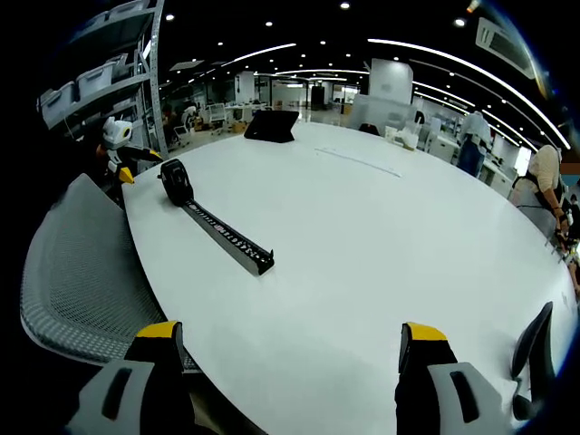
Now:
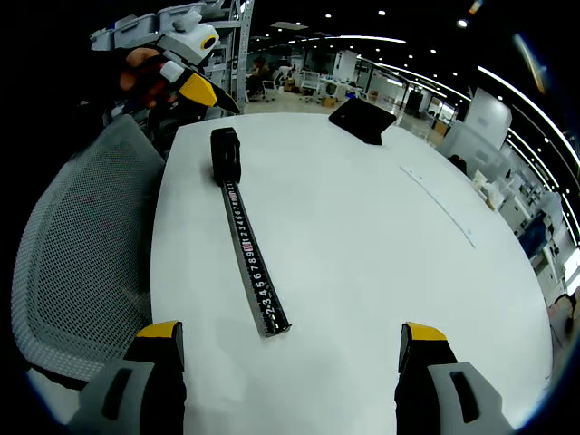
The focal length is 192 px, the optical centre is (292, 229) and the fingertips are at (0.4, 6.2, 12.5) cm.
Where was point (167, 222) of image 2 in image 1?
[146, 242]
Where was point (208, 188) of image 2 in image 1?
[170, 211]
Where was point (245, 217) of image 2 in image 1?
[209, 215]
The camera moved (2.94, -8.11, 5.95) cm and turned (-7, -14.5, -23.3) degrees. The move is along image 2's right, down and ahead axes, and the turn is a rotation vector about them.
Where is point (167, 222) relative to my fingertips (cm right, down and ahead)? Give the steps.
In image 1: (146, 242)
Lens distortion: too large to triangulate
Estimated depth: about 24.0 cm
Right of the camera: about -18.5 cm
Down from the camera: about -1.1 cm
From the fingertips = (right, down, depth) - fingertips = (-18.5, -1.1, 24.0) - (0.4, 6.2, 12.5) = (-18.9, -7.3, 11.5) cm
Would closing now pinch that exact spot? no
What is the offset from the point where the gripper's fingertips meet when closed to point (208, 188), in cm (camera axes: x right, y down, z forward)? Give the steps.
In image 1: (170, 211)
Lens distortion: too large to triangulate
Estimated depth: about 29.6 cm
Right of the camera: about -14.0 cm
Down from the camera: about -6.8 cm
From the fingertips = (right, down, depth) - fingertips = (-14.0, -6.8, 29.6) - (0.4, 6.2, 12.5) = (-14.4, -13.0, 17.1) cm
Would closing now pinch that exact spot? no
